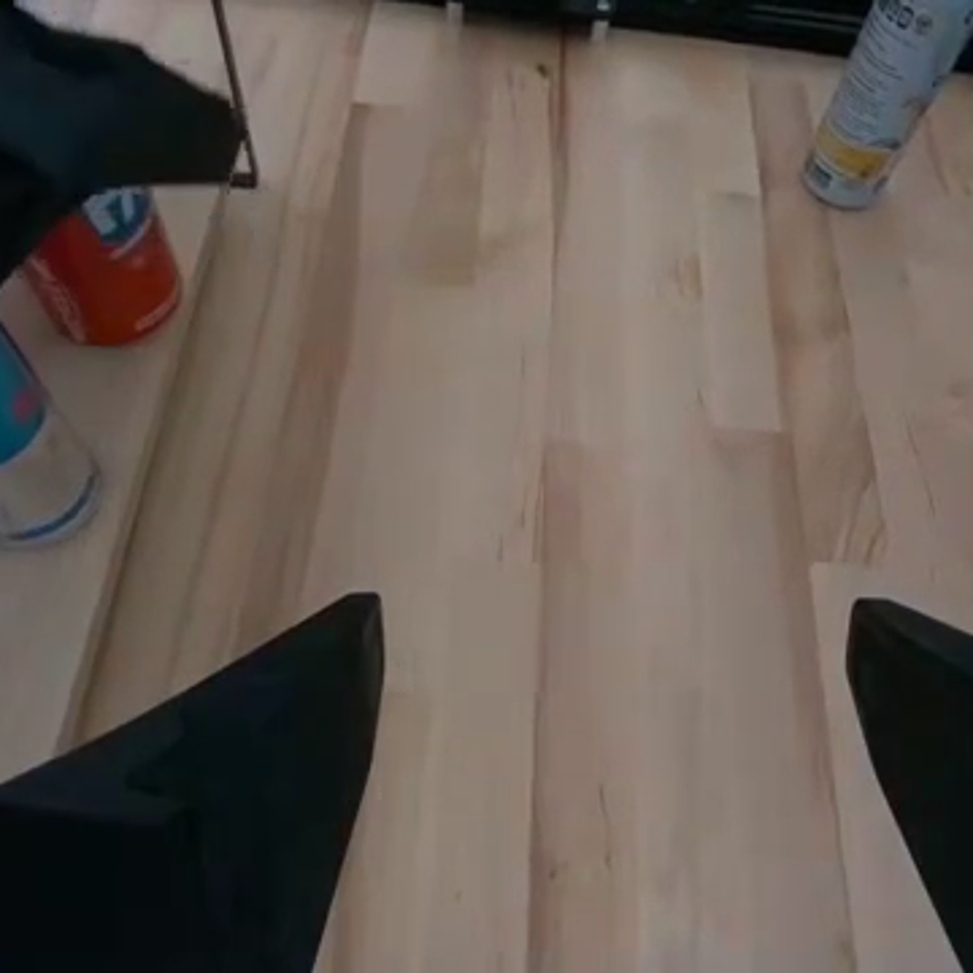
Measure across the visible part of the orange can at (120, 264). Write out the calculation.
Real size ≈ 6.1 cm
Edges: (49, 310), (165, 236)
Apparent size = √((165 - 49)² + (310 - 236)²) = 138 px
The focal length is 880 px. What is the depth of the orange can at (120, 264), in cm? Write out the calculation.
Distance = focal length × real size / apparent size = 880 × 6.1 / 138 = 38.9 cm
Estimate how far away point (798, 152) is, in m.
0.618
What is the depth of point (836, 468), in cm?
48.9
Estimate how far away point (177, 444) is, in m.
0.444
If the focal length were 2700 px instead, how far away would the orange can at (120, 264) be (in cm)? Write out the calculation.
Distance = focal length × real size / apparent size = 2700 × 6.1 / 138 = 119.3 cm
